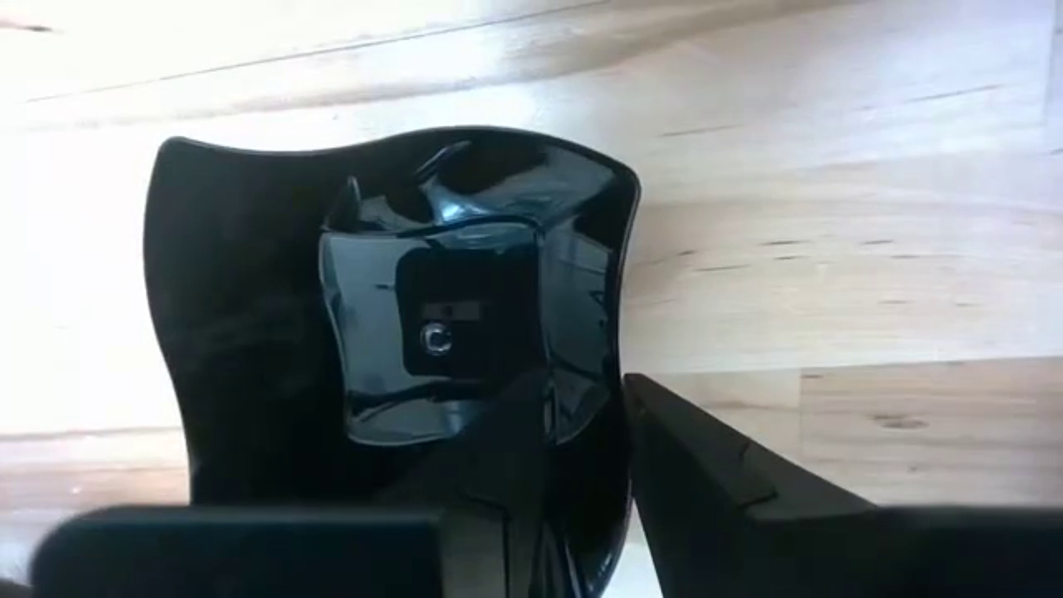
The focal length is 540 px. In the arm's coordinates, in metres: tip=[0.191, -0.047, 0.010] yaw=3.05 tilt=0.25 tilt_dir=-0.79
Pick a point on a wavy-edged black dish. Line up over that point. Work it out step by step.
Wavy-edged black dish: pixel (382, 273)
Going straight down, the gripper lands at: (589, 373)
Offset right in the image ≈ -0.040 m
Offset up in the image ≈ 0.023 m
Image right, in the arm's axes = (cos(yaw), sin(yaw)) = (cos(3.05), sin(3.05)) = (-0.996, 0.091)
Image up, in the arm's axes = (-sin(yaw), cos(yaw)) = (-0.091, -0.996)
Move = offset right × image right + offset up × image up = -0.040 × (-0.996, 0.091) + 0.023 × (-0.091, -0.996) = (0.038, -0.027) m
New position = tip + move = (0.191, -0.047) + (0.038, -0.027) = (0.229, -0.074) m
Distance to move = √(0.038² + (-0.027)²) = 0.047 m
Already lined up (within 0.02 m)? 0.047 ≥ 0.02, so no
